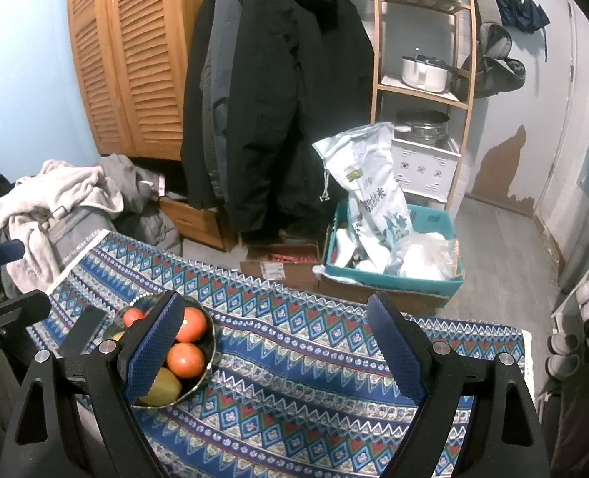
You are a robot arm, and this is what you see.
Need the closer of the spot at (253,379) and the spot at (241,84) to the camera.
The spot at (253,379)

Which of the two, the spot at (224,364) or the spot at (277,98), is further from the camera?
The spot at (277,98)

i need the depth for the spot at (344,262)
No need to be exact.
627 mm

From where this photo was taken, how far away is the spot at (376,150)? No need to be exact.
592 mm

